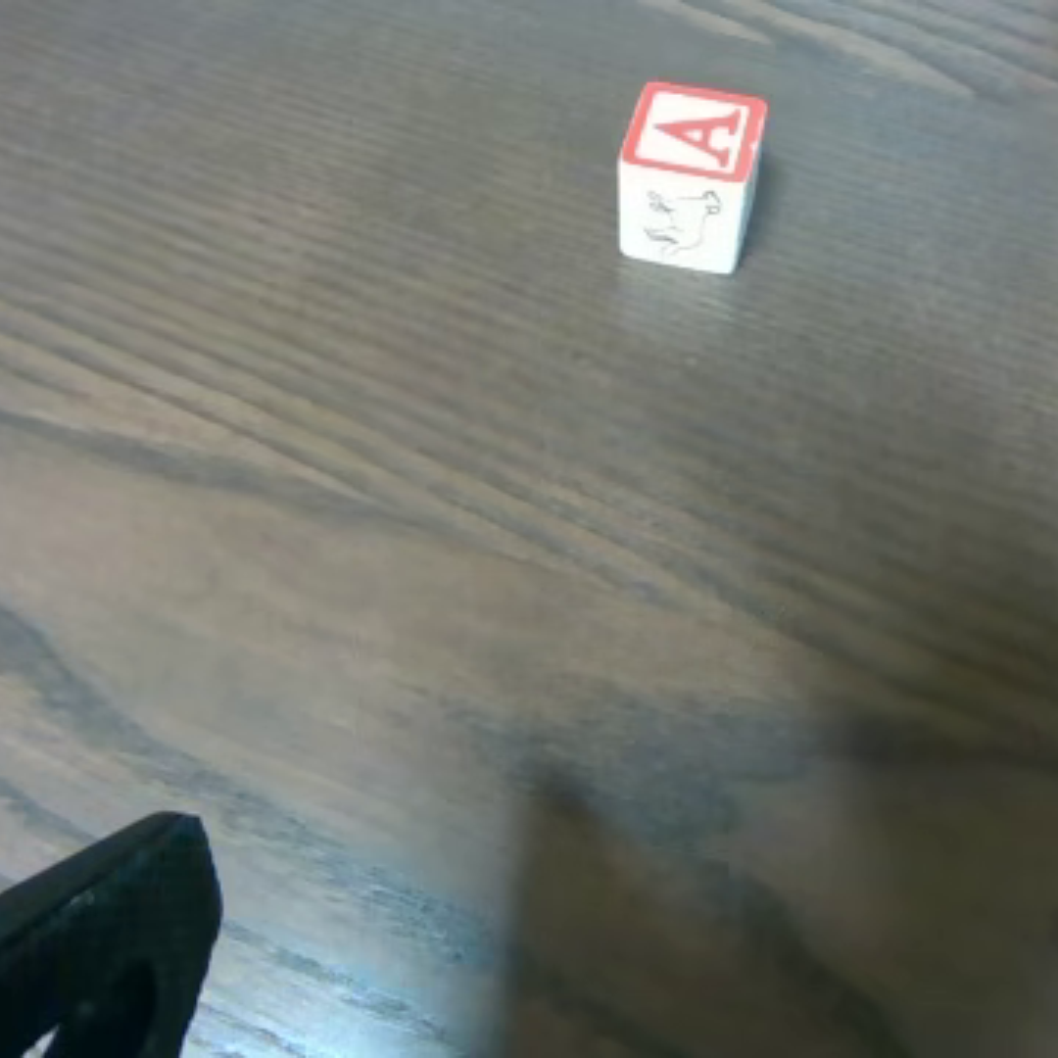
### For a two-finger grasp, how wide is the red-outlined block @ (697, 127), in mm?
30 millimetres

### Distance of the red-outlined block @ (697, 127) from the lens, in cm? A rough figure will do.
22 centimetres

